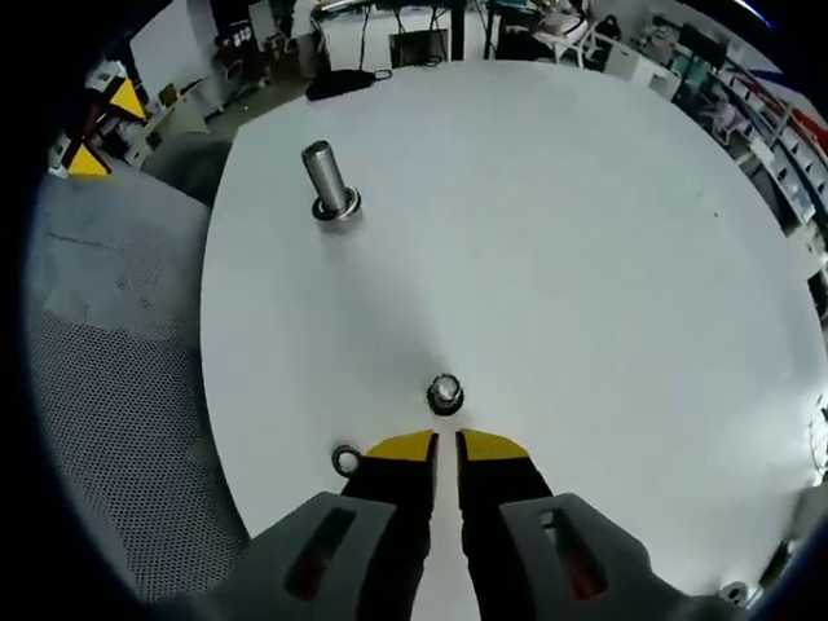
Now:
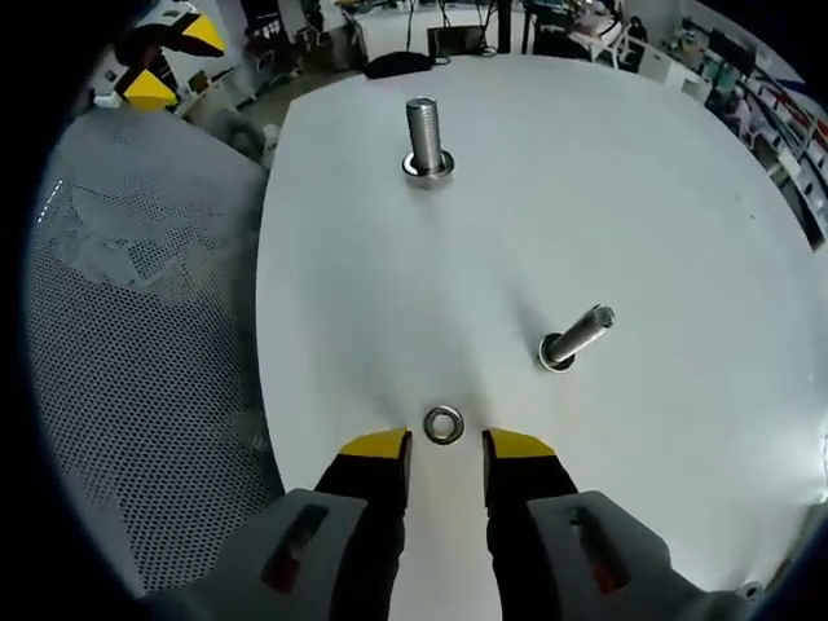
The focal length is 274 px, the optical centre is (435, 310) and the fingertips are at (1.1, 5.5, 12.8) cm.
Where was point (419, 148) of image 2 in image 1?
[323, 191]
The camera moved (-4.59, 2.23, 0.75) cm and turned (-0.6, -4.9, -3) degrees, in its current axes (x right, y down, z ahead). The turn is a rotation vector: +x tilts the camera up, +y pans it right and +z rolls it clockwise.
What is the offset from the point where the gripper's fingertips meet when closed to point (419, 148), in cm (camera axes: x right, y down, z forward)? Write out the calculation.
Match in image 1: (323, 191)
Lens distortion: too large to triangulate
Estimated depth ≈ 15.7 cm
Right of the camera ≈ -1.1 cm
Down from the camera ≈ -10.6 cm
Offset = (right, down, depth) − fingertips = (-1.1, -10.6, 15.7) − (1.1, 5.5, 12.8) = (-2.2, -16.1, 2.9) cm
Is that point where the fingertips would close? no
